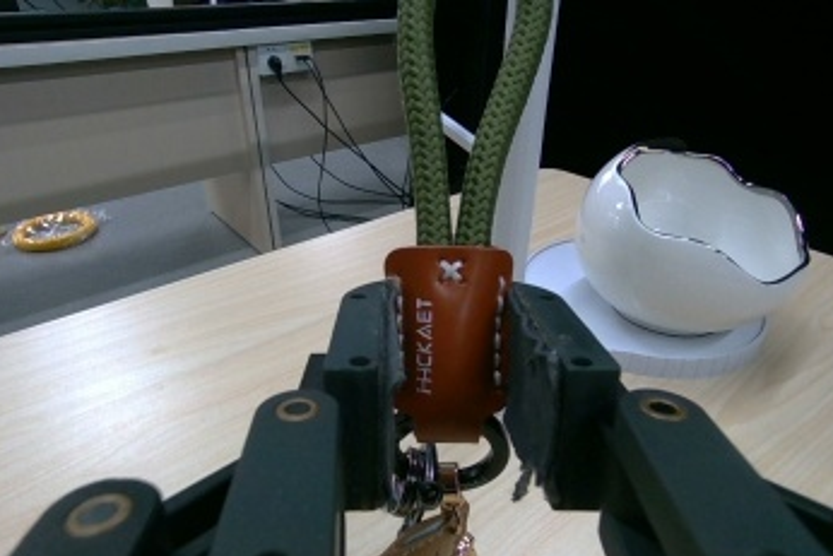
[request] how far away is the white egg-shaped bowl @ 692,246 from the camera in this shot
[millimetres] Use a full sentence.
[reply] In camera coordinates, the white egg-shaped bowl @ 692,246 has a depth of 276 mm.
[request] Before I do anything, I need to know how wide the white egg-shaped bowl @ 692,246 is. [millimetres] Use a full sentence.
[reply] The white egg-shaped bowl @ 692,246 is roughly 122 mm across.
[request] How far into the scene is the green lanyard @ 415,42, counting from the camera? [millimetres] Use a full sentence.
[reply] The green lanyard @ 415,42 has a depth from the camera of 102 mm.
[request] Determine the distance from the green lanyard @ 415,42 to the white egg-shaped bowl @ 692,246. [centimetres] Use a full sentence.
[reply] The distance of the green lanyard @ 415,42 from the white egg-shaped bowl @ 692,246 is about 23.1 cm.
